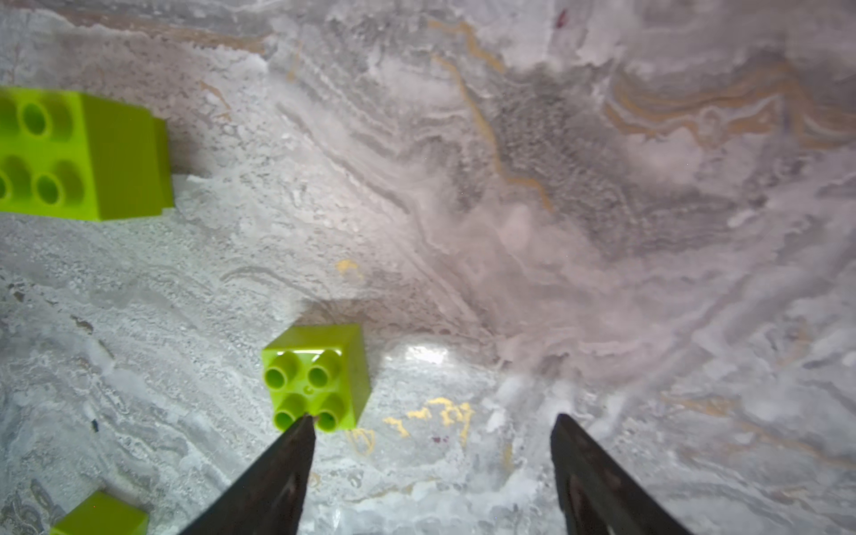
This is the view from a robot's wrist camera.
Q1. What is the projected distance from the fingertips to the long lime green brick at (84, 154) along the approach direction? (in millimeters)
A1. 20 millimeters.

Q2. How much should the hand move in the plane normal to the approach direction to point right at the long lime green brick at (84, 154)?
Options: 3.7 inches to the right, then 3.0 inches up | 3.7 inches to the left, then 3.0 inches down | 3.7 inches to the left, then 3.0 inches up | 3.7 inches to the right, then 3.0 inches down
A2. 3.7 inches to the left, then 3.0 inches up

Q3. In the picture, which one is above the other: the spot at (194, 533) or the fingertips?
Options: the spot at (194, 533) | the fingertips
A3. the fingertips

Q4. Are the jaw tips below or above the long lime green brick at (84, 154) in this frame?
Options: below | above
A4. below

